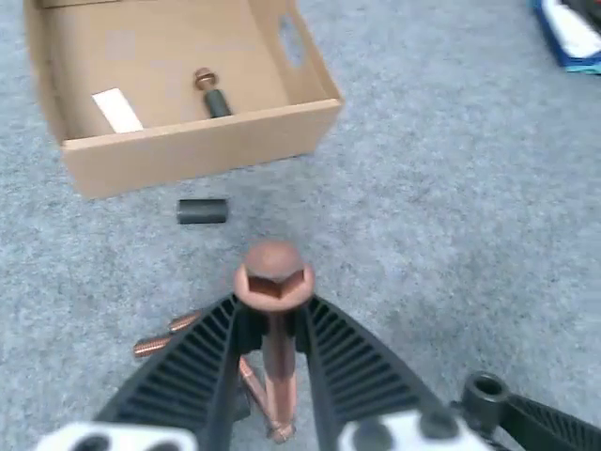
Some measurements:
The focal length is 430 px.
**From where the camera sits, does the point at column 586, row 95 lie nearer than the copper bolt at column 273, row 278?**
No.

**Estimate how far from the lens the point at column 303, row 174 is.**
0.30 m.

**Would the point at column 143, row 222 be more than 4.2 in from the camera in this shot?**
Yes.

